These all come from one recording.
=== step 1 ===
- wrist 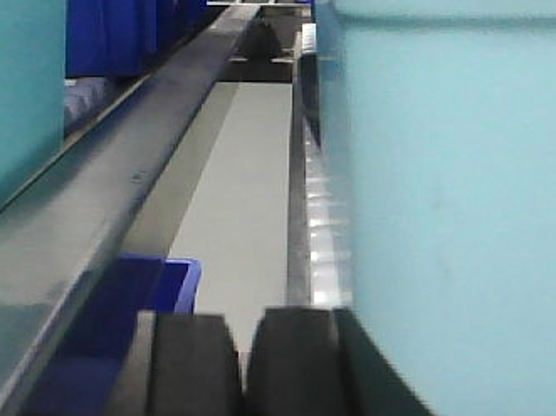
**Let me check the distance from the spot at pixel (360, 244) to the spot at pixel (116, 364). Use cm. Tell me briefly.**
9.4 centimeters or so.

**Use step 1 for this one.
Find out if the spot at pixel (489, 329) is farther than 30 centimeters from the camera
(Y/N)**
N.

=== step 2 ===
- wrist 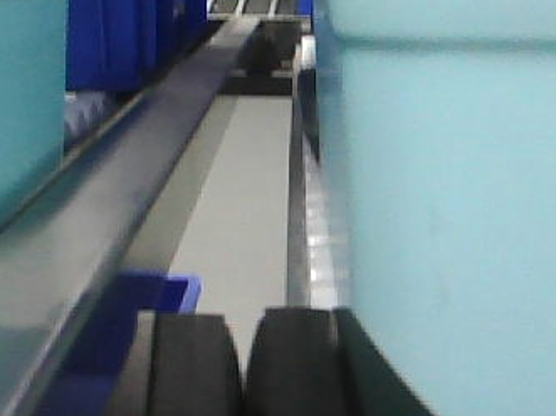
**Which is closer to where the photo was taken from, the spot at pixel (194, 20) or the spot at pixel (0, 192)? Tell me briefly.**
The spot at pixel (0, 192), by the look of it.

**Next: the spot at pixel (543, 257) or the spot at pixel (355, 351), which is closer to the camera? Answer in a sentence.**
The nearer one is the spot at pixel (355, 351).

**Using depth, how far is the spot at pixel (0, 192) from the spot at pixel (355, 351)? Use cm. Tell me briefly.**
Estimated: 27.3 centimeters.

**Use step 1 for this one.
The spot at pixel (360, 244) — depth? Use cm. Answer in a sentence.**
It's 21.7 centimeters away.

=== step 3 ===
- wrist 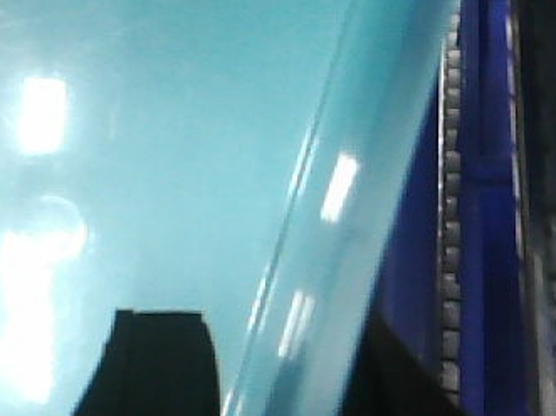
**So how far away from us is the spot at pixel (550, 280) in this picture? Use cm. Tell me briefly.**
39.1 centimeters, roughly.

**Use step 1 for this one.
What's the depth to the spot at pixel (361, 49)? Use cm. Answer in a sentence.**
The camera is 19.8 centimeters from the spot at pixel (361, 49).

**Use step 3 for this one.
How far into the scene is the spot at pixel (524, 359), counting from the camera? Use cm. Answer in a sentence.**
The camera is 38.1 centimeters from the spot at pixel (524, 359).

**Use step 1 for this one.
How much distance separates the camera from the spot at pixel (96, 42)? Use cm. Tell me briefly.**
Estimated at 58.4 centimeters.

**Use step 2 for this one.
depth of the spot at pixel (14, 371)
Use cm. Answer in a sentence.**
I'd estimate 21.6 centimeters.

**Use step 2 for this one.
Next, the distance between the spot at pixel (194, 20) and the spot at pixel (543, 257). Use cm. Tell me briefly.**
Somewhere around 68.0 centimeters.

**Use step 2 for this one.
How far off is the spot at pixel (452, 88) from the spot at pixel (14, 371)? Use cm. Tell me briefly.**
Best guess: 13.1 centimeters.

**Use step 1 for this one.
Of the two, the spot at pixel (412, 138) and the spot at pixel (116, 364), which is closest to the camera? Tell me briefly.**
The spot at pixel (412, 138), I think.

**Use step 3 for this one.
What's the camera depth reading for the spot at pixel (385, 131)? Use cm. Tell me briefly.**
Somewhere near 11.5 centimeters.

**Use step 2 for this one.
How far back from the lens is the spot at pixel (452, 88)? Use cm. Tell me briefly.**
Close to 19.1 centimeters.

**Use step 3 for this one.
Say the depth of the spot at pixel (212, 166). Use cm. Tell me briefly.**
Depth: 19.5 centimeters.

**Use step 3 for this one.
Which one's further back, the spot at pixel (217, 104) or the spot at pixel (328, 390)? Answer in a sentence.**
The spot at pixel (217, 104) is further away.

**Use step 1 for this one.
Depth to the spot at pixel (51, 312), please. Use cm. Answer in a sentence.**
It's 23.8 centimeters away.

